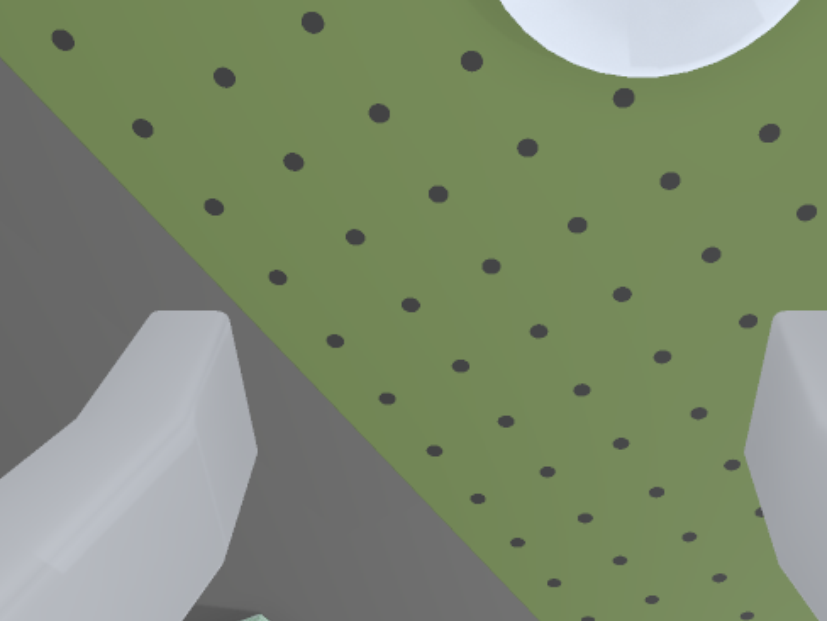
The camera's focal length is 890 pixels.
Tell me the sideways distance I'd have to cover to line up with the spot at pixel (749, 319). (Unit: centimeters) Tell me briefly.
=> 13.9 centimeters to the right, more or less.
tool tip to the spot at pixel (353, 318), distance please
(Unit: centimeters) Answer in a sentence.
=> I'd put it at 39.8 centimeters.
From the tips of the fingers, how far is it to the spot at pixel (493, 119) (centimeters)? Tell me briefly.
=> 32.9 centimeters.
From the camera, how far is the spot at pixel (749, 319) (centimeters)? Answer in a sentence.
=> That's 49.0 centimeters.
